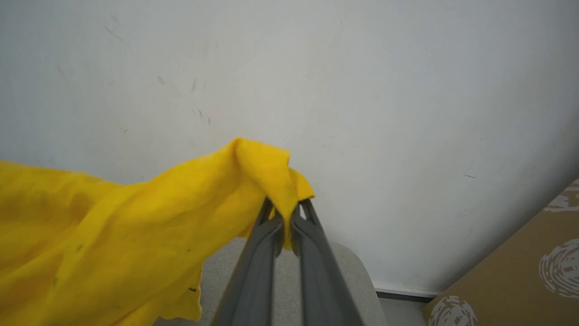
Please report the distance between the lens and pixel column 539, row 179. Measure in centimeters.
55.2
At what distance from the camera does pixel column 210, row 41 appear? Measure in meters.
0.393
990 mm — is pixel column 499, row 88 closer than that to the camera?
yes
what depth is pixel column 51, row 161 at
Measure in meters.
0.528
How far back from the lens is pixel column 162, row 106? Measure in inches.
17.9
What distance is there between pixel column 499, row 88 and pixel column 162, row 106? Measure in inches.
26.9
